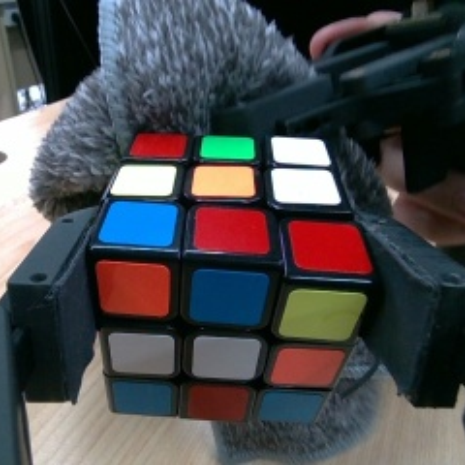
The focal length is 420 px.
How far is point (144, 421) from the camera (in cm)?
20.2
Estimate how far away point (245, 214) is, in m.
0.088
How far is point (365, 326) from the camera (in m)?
0.085
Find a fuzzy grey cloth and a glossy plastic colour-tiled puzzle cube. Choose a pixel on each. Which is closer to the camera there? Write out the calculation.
Fuzzy grey cloth: at (196, 55), depth ≈ 12.5 cm
Glossy plastic colour-tiled puzzle cube: at (233, 272), depth ≈ 7.9 cm
Compare the depths: 7.9 < 12.5
Answer: glossy plastic colour-tiled puzzle cube
